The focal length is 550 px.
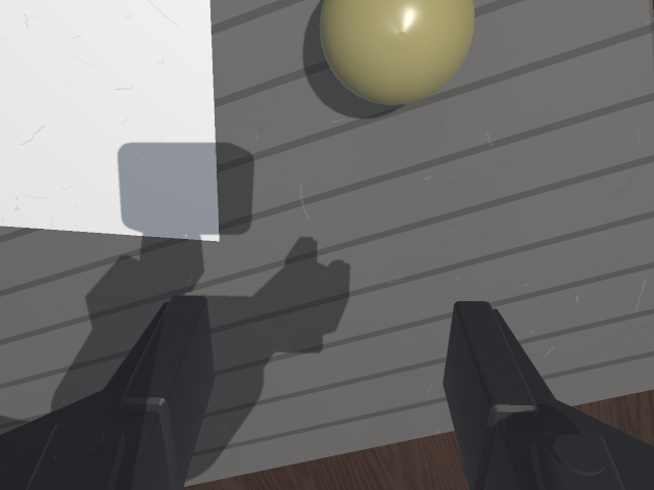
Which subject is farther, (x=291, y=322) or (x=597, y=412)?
(x=597, y=412)

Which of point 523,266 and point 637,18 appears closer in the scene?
point 637,18

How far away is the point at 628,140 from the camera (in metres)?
0.187

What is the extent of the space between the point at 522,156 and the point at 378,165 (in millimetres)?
50

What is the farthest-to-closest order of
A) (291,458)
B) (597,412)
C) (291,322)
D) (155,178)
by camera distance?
(597,412), (291,458), (291,322), (155,178)

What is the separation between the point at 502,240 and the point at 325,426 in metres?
0.120

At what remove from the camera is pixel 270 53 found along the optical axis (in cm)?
17.8

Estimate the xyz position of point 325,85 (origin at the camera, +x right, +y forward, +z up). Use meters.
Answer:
(-0.001, 0.182, 0.054)

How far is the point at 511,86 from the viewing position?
0.591 ft

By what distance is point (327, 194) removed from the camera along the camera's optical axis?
0.658 ft

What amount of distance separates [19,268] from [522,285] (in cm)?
20.2

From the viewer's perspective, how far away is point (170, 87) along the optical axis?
0.184 metres

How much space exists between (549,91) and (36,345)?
0.230 meters

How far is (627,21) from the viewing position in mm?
170

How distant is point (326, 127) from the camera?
18.9 cm

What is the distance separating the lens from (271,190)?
0.201m

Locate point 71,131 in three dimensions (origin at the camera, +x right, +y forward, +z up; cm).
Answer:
(-9.1, 19.3, 4.0)
